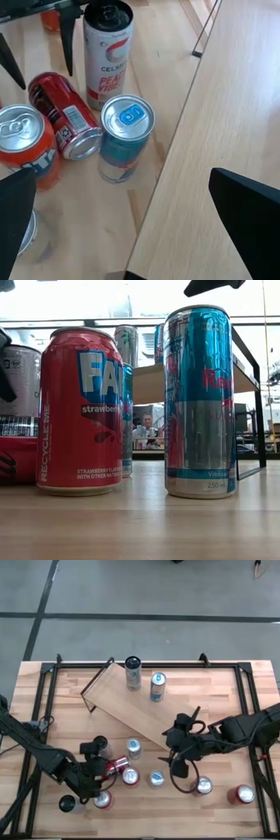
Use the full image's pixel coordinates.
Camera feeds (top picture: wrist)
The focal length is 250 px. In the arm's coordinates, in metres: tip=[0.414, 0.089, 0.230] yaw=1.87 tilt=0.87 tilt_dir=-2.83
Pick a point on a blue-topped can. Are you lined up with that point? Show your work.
Blue-topped can: pixel (125, 136)
Where the gripper would land if lowered straight down: (116, 245)
Error right in the picture: about 0.006 m
Error up in the picture: about 0.079 m
Picture right, in the arm's axes = (cos(yaw), sin(yaw)) = (cos(1.87), sin(1.87)) = (-0.295, 0.956)
Picture up, in the arm's axes = (-sin(yaw), cos(yaw)) = (-0.956, -0.295)
Move = error right * picture right + error up * picture up = 0.006 * (-0.295, 0.956) + 0.079 * (-0.956, -0.295) = (-0.077, -0.018) m
Goal = tip + move = (0.414, 0.089) + (-0.077, -0.018) = (0.337, 0.071) m
Length of the move = sqrt((-0.077)^2 + (-0.018)^2) = 0.079 m
Lined up (within 0.02 m)? 0.079 >= 0.02, so no
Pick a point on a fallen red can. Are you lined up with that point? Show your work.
Fallen red can: pixel (64, 116)
Where the gripper would land if lowered straight down: (116, 245)
Error right in the picture: about -0.065 m
Error up in the picture: about 0.140 m
Picture right, in the arm's axes = (cos(yaw), sin(yaw)) = (cos(1.87), sin(1.87)) = (-0.295, 0.956)
Picture up, in the arm's axes = (-sin(yaw), cos(yaw)) = (-0.956, -0.295)
Move = error right * picture right + error up * picture up = -0.065 * (-0.295, 0.956) + 0.140 * (-0.956, -0.295) = (-0.115, -0.103) m
Goal = tip + move = (0.414, 0.089) + (-0.115, -0.103) = (0.299, -0.014) m
Length of the move = sqrt((-0.115)^2 + (-0.103)^2) = 0.154 m
Lined up (within 0.02 m)? 0.154 >= 0.02, so no
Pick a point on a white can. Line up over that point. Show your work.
White can: pixel (108, 54)
Where the gripper would land if lowered straight down: (116, 245)
Error right in the picture: about -0.010 m
Error up in the picture: about 0.188 m
Picture right, in the arm's axes = (cos(yaw), sin(yaw)) = (cos(1.87), sin(1.87)) = (-0.295, 0.956)
Picture up, in the arm's axes = (-sin(yaw), cos(yaw)) = (-0.956, -0.295)
Move = error right * picture right + error up * picture up = -0.010 * (-0.295, 0.956) + 0.188 * (-0.956, -0.295) = (-0.177, -0.065) m
Goal = tip + move = (0.414, 0.089) + (-0.177, -0.065) = (0.237, 0.024) m
Length of the move = sqrt((-0.177)^2 + (-0.065)^2) = 0.189 m
Already lined up (within 0.02 m)? 0.189 >= 0.02, so no
